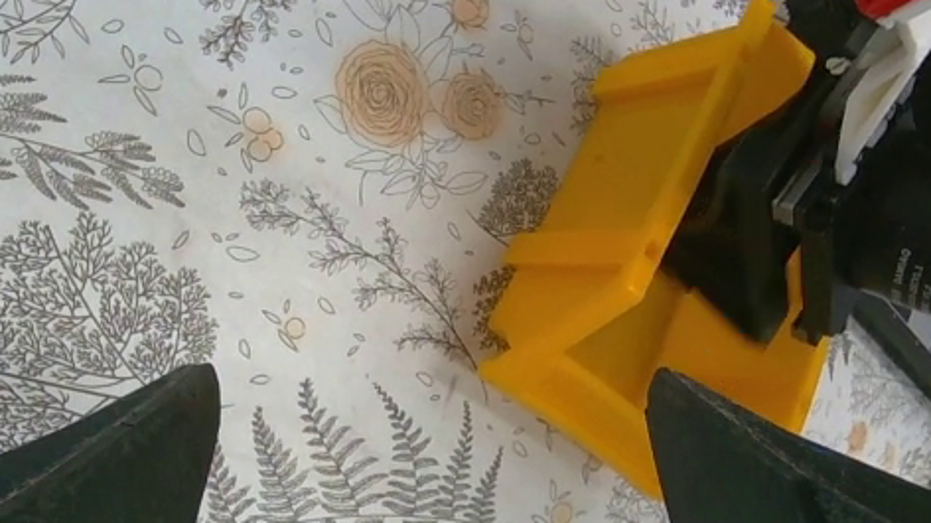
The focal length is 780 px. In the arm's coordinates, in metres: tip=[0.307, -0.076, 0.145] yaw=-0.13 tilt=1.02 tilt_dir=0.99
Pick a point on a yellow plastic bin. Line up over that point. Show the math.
Yellow plastic bin: pixel (588, 316)
Going straight down, the gripper lands at: (208, 345)
Gap right in the picture ≈ 0.107 m
Gap up in the picture ≈ 0.010 m
Picture right, in the arm's axes = (cos(yaw), sin(yaw)) = (cos(-0.13), sin(-0.13)) = (0.992, -0.130)
Picture up, in the arm's axes = (-sin(yaw), cos(yaw)) = (0.130, 0.992)
Move = gap right × picture right + gap up × picture up = 0.107 × (0.992, -0.130) + 0.010 × (0.130, 0.992) = (0.107, -0.004) m
Target = tip + move = (0.307, -0.076) + (0.107, -0.004) = (0.414, -0.080) m
Distance to move = √(0.107² + (-0.004)²) = 0.107 m
Lined up before the move (within 0.02 m)? 0.107 ≥ 0.02, so no
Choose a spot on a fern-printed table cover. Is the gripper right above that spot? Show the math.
Fern-printed table cover: pixel (194, 87)
Going straight down, the gripper lands at: (208, 345)
Gap right in the picture ≈ -0.006 m
Gap up in the picture ≈ 0.083 m
Picture right, in the arm's axes = (cos(yaw), sin(yaw)) = (cos(-0.13), sin(-0.13)) = (0.992, -0.130)
Picture up, in the arm's axes = (-sin(yaw), cos(yaw)) = (0.130, 0.992)
Move = gap right × picture right + gap up × picture up = -0.006 × (0.992, -0.130) + 0.083 × (0.130, 0.992) = (0.005, 0.083) m
Target = tip + move = (0.307, -0.076) + (0.005, 0.083) = (0.312, 0.007) m
Distance to move = √(0.005² + 0.083²) = 0.083 m
Lined up (within 0.02 m)? 0.083 ≥ 0.02, so no
